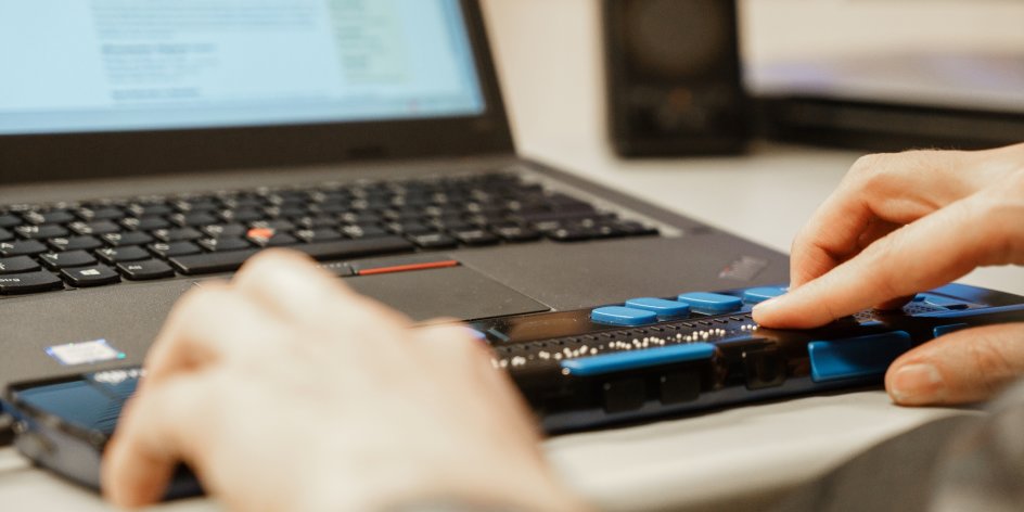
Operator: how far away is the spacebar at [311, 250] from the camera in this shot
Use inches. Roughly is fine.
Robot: approx. 24 inches
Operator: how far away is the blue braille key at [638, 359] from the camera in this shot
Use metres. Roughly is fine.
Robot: approx. 0.47 metres
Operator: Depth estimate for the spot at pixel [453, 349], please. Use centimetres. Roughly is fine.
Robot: approx. 43 centimetres
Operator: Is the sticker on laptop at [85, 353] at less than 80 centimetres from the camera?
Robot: yes
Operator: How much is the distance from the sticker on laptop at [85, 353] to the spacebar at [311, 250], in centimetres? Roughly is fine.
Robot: approx. 14 centimetres
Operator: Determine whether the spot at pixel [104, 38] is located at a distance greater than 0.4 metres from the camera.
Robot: yes
